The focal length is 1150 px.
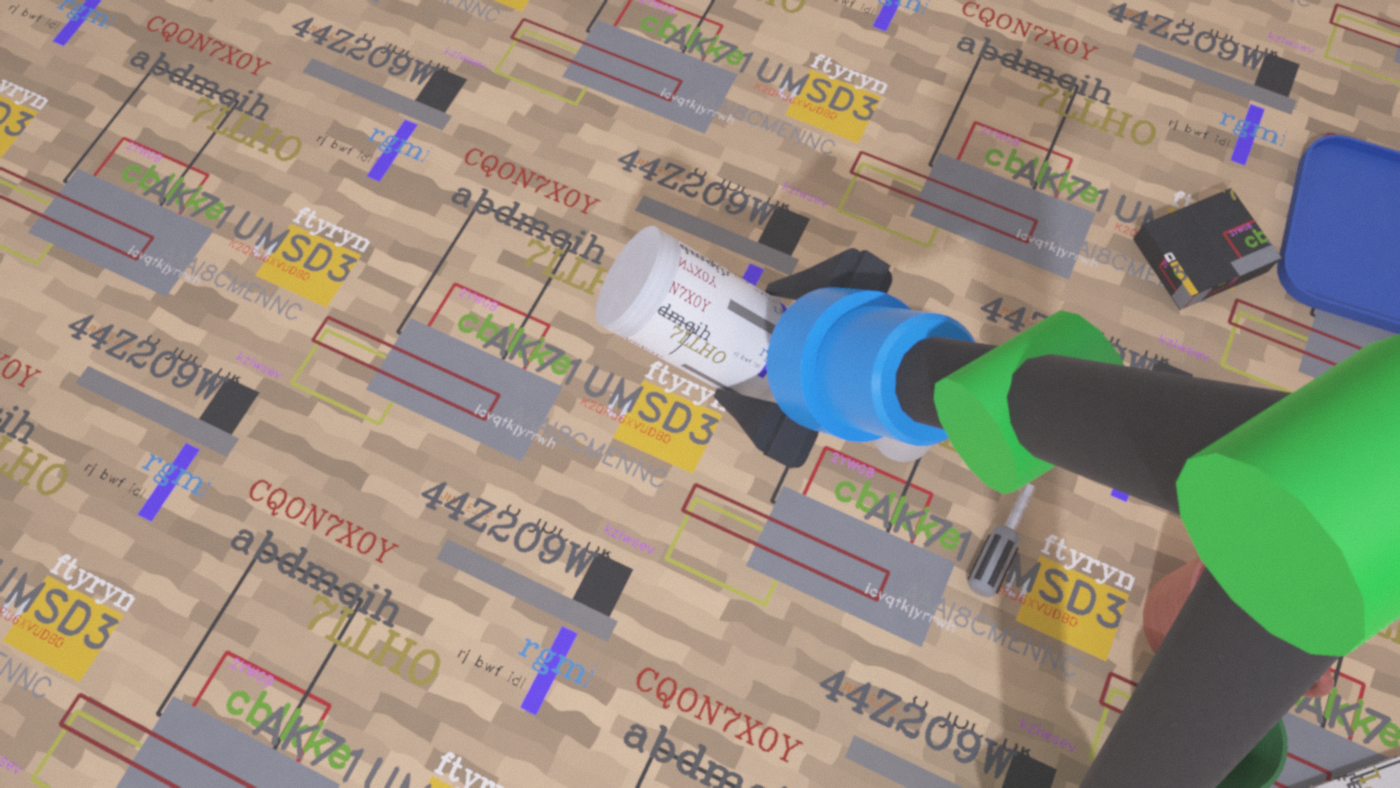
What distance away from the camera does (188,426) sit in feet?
3.01

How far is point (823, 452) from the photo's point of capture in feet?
2.98

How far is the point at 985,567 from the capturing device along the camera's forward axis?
85.2 cm

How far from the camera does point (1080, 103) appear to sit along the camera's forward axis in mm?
1030

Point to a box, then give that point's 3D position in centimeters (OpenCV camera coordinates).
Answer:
[1206,248], at (41.5, -11.9, 94.5)

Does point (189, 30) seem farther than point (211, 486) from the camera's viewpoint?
Yes

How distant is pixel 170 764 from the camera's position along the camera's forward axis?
2.702ft

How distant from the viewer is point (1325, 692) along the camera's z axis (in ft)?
2.56

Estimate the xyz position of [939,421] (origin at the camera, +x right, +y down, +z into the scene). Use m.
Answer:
(0.107, 0.012, 0.515)

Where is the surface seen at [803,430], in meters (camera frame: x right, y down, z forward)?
(0.056, 0.020, 0.627)

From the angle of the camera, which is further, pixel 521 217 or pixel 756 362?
pixel 521 217

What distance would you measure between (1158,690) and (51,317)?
909mm

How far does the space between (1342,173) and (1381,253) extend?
0.08 meters

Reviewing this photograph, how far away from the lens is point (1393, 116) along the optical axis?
3.358 feet

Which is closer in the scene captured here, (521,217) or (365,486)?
(365,486)

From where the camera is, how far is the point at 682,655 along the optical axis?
85.1cm

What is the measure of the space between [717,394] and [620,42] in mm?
480

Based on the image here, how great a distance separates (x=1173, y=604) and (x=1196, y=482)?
0.57 metres
